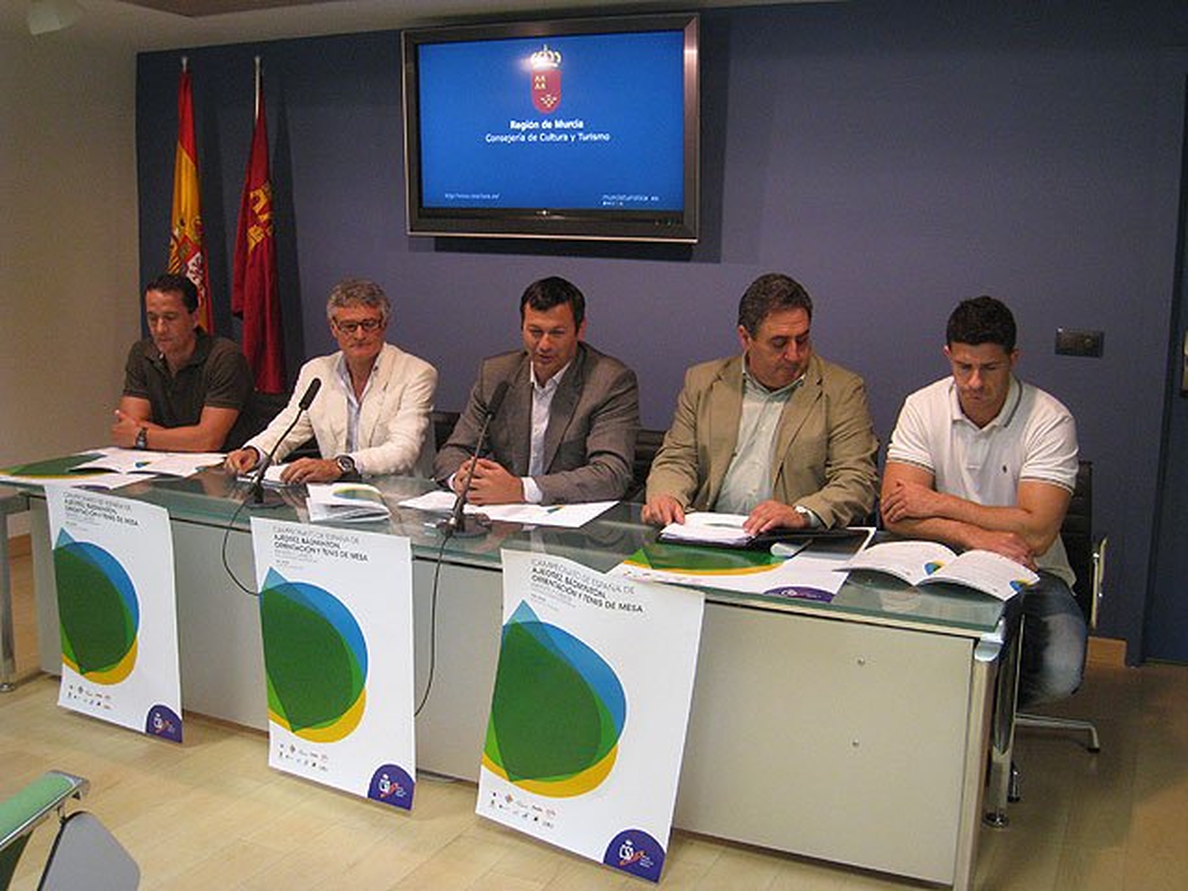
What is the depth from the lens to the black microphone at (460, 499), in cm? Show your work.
Edge pixels: (508, 384), (447, 538)
Physical size across the view ≈ 39.4 cm
Size in pixels = √((508 − 447)² + (538 − 384)²) = 166 px
Focal length ≈ 1230 px
Distance from the camera = focal length × physical size ÷ size in pixels = 1230 × 39.4 ÷ 166 = 291.9 cm
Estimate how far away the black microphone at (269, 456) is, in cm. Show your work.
Edge pixels: (313, 378), (250, 502)
Physical size across the view ≈ 36.1 cm
Size in pixels = √((313 − 250)² + (502 − 378)²) = 139 px
Distance from the camera = focal length × physical size ÷ size in pixels = 1230 × 36.1 ÷ 139 = 319.4 cm
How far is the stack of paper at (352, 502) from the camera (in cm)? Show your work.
Edge pixels: (306, 503), (385, 501)
Physical size across the view ≈ 19.7 cm
Size in pixels = √((385 − 306)² + (503 − 501)²) = 79 px
Distance from the camera = focal length × physical size ÷ size in pixels = 1230 × 19.7 ÷ 79 = 306.7 cm
